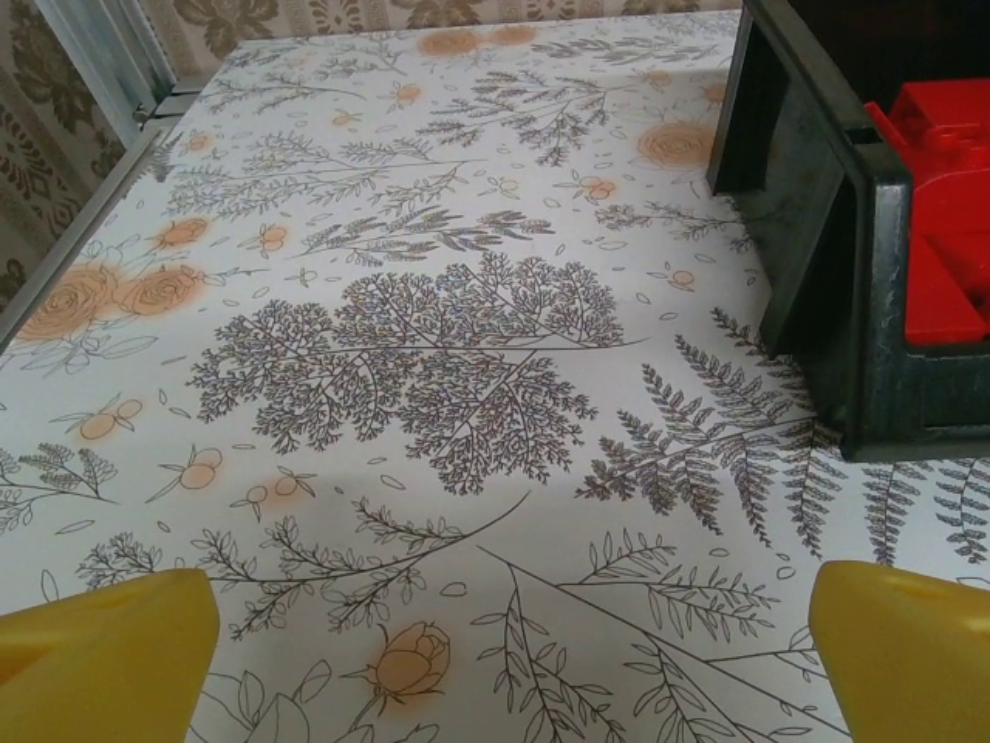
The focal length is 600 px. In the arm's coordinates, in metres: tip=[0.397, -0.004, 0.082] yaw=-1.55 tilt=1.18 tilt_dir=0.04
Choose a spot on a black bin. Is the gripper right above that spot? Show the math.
Black bin: pixel (815, 181)
Spot straight below the gripper: (531, 700)
Error right in the image: about 0.086 m
Error up in the image: about 0.112 m
Image right, in the arm's axes = (cos(yaw), sin(yaw)) = (cos(-1.55), sin(-1.55)) = (0.021, -1.000)
Image up, in the arm's axes = (-sin(yaw), cos(yaw)) = (1.000, 0.021)
Move = error right * image right + error up * image up = 0.086 * (0.021, -1.000) + 0.112 * (1.000, 0.021) = (0.114, -0.084) m
New position = tip + move = (0.397, -0.004) + (0.114, -0.084) = (0.511, -0.088) m
Length of the move = sqrt(0.114^2 + (-0.084)^2) = 0.142 m
Lined up (within 0.02 m)? 0.142 >= 0.02, so no
